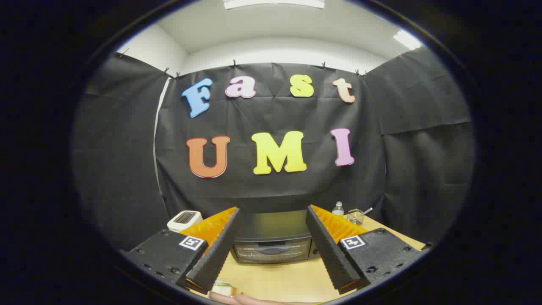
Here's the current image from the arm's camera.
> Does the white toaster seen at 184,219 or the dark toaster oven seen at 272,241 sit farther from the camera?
The white toaster.
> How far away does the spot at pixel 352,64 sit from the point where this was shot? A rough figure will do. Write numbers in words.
One hundred twelve centimetres.
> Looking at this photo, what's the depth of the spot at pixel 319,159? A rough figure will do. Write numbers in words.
Ninety centimetres.
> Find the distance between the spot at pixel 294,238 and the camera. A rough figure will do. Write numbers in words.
Thirty-five centimetres.
